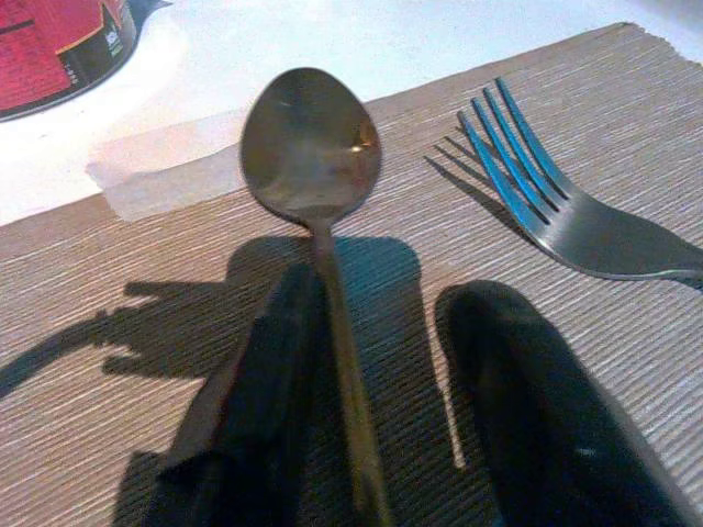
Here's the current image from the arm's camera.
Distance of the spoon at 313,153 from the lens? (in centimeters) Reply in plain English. The spoon at 313,153 sits about 12.9 cm away.
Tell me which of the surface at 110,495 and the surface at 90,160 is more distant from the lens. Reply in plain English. The more distant is the surface at 90,160.
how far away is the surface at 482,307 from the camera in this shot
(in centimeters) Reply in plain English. 9.1 cm, roughly.
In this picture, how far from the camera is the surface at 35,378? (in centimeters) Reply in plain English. Roughly 10.0 cm from the viewpoint.
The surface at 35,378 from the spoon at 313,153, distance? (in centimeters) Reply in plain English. It's about 8.8 cm.
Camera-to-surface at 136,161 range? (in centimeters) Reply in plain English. It's 14.4 cm away.
